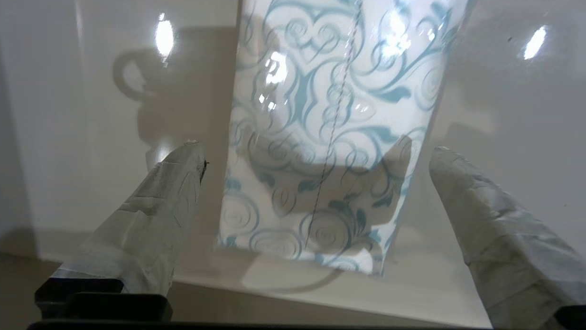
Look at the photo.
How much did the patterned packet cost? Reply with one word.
Unknown
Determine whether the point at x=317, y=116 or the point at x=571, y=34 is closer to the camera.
The point at x=317, y=116.
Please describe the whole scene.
A white packet with a blue-green swirl pattern lies on a shiny, pale surface. Two gripper fingers with a wrinkled, greyish covering reach in from the left and right. Bright reflections and shadows show on the surface and the packet.
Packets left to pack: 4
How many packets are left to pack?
4 packets
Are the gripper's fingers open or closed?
Open
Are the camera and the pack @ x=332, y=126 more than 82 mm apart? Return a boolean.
True
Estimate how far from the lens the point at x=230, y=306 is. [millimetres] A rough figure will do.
231 mm.
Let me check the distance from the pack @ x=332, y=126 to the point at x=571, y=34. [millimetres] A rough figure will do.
162 mm.
